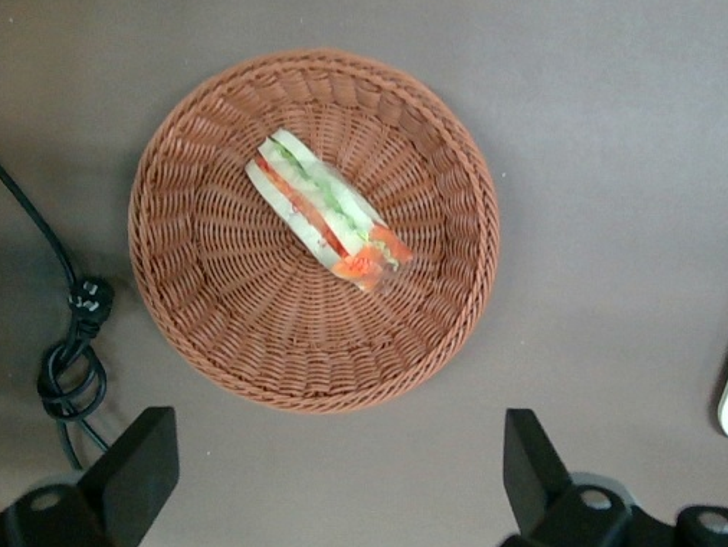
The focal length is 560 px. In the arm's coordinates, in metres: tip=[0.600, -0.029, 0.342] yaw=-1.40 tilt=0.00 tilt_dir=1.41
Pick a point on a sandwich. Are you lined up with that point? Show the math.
Sandwich: at (327, 206)
Spot straight below the gripper: (367, 263)
Gap right in the image ≈ -0.027 m
Gap up in the image ≈ 0.036 m
Image right, in the arm's axes = (cos(yaw), sin(yaw)) = (cos(-1.40), sin(-1.40)) = (0.170, -0.985)
Image up, in the arm's axes = (-sin(yaw), cos(yaw)) = (0.985, 0.170)
Move = gap right × image right + gap up × image up = -0.027 × (0.170, -0.985) + 0.036 × (0.985, 0.170) = (0.031, 0.033) m
New position = tip + move = (0.600, -0.029) + (0.031, 0.033) = (0.631, 0.004) m
Distance to move = √(0.031² + 0.033²) = 0.045 m
Lined up (within 0.02 m)? 0.045 ≥ 0.02, so no
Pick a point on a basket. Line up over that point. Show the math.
Basket: at (197, 318)
Spot straight below the gripper: (367, 263)
Gap right in the image ≈ -0.148 m
Gap up in the image ≈ -0.066 m
Image right, in the arm's axes = (cos(yaw), sin(yaw)) = (cos(-1.40), sin(-1.40)) = (0.170, -0.985)
Image up, in the arm's axes = (-sin(yaw), cos(yaw)) = (0.985, 0.170)
Move = gap right × image right + gap up × image up = -0.148 × (0.170, -0.985) + (-0.066) × (0.985, 0.170) = (-0.090, 0.135) m
New position = tip + move = (0.600, -0.029) + (-0.090, 0.135) = (0.510, 0.106) m
Distance to move = √((-0.090)² + 0.135²) = 0.162 m
Lined up before moving (within 0.02 m)? 0.162 ≥ 0.02, so no
